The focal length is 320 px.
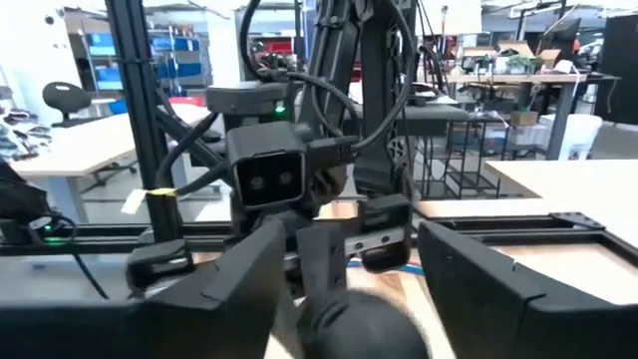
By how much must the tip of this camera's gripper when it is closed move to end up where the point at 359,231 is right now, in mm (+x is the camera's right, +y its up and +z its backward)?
(15, -17, -117)

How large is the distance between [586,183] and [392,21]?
795mm

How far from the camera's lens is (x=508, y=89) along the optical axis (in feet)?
9.248

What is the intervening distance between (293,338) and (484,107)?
2850mm

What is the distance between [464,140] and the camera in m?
2.785

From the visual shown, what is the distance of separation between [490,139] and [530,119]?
1.289 feet

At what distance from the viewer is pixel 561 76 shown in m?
2.396

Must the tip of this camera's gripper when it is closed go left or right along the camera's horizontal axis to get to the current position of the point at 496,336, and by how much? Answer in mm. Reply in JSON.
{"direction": "right", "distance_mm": 25}

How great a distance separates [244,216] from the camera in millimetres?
210

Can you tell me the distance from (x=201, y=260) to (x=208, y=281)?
1.603ft

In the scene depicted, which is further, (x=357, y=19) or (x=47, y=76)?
(x=47, y=76)

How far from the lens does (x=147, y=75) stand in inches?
17.57

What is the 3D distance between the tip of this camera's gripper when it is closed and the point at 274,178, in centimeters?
10.6

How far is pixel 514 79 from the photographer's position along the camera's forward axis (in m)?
2.398

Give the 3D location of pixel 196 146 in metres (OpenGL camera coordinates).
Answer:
(-0.187, 0.051, -0.477)

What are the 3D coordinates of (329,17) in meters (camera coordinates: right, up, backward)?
(0.006, 0.170, -0.336)

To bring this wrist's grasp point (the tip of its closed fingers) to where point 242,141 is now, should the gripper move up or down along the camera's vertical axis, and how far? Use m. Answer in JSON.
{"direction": "up", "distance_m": 0.043}

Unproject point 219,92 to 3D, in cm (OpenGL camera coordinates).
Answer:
(-8.3, 7.1, -25.8)

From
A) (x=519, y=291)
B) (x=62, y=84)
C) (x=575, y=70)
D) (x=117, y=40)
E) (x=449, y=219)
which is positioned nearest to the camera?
(x=519, y=291)

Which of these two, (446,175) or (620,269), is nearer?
(620,269)

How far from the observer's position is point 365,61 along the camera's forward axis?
43.1 cm

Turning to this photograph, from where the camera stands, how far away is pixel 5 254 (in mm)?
523

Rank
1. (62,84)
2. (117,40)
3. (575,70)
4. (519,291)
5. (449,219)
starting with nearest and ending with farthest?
(519,291) < (117,40) < (449,219) < (575,70) < (62,84)

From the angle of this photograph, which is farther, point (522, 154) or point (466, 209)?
point (522, 154)

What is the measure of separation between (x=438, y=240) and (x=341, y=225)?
132mm

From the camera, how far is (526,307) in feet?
0.188
